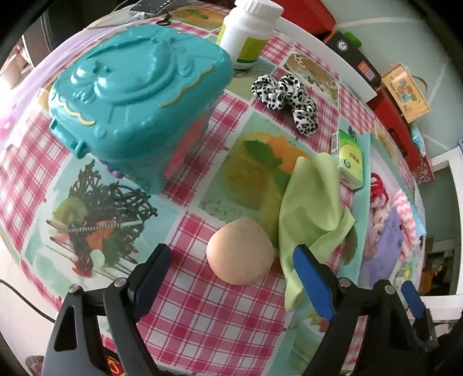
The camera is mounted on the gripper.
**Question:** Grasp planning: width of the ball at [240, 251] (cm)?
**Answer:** 4.8

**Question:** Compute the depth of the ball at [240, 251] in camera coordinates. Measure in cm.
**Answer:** 11.8

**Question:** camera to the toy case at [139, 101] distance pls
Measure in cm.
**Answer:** 4.8

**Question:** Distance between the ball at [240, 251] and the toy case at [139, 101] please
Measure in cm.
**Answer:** 10.6

